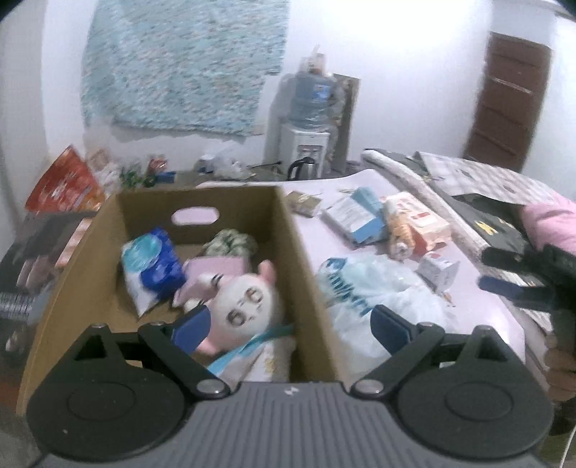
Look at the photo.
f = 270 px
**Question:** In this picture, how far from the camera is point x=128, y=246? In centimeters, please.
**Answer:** Estimated at 36.7 centimeters.

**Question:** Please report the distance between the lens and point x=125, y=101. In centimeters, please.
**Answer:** 142.5 centimeters, roughly.

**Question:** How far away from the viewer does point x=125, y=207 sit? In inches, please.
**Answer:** 14.6 inches or so.

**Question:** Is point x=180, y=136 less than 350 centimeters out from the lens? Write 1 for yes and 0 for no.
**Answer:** 1

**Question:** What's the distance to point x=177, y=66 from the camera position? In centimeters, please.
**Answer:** I'd say 141.6 centimeters.

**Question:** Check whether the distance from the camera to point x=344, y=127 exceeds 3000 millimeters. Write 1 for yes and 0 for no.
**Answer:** 0

